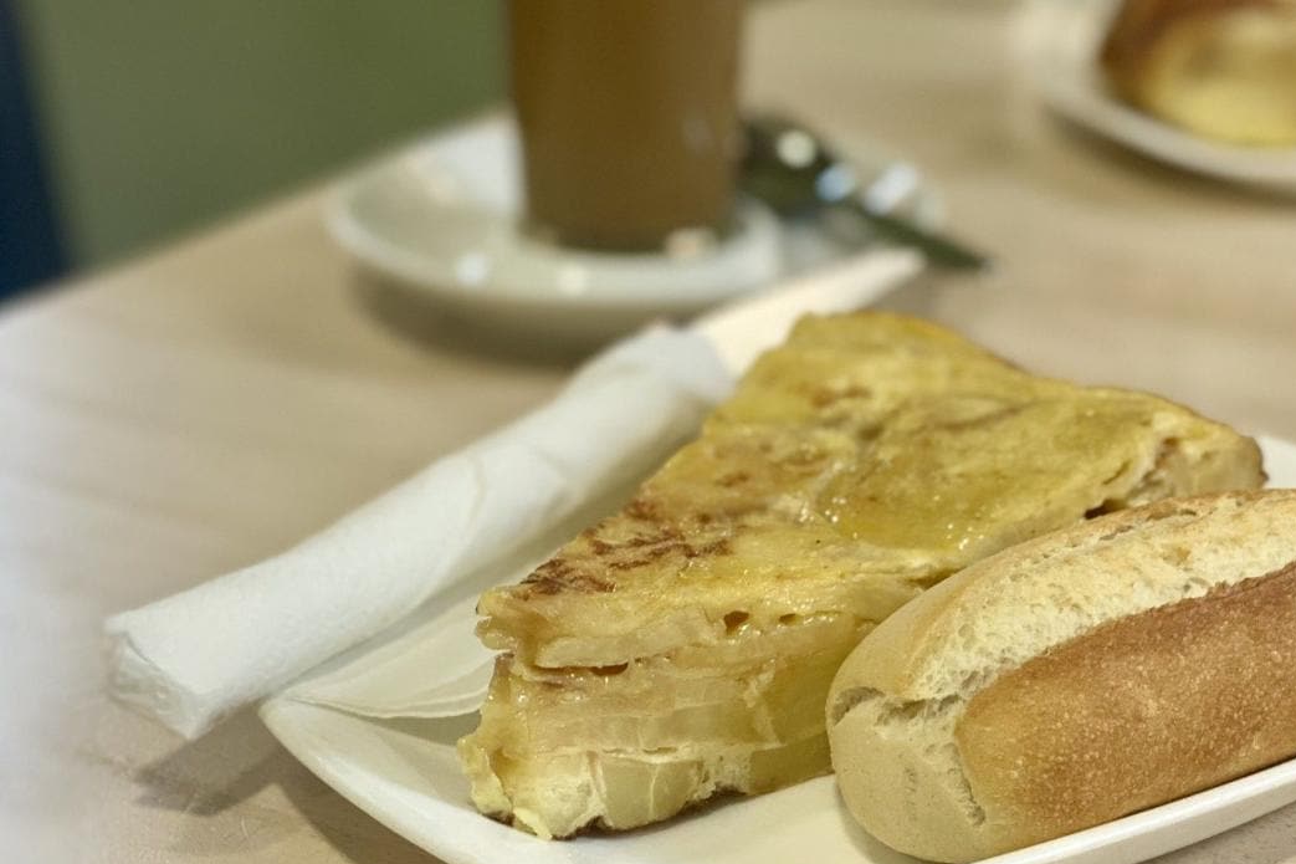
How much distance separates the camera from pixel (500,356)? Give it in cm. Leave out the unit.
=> 58.3
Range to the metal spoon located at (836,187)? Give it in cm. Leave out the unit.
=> 63.9
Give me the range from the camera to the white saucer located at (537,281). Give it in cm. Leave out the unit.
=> 58.3
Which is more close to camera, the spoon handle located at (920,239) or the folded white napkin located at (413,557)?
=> folded white napkin
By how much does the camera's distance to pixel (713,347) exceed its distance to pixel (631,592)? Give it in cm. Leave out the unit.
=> 10.1
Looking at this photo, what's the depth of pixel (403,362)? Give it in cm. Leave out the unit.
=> 58.2
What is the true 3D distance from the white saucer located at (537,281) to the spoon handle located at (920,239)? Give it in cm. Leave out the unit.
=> 9.6
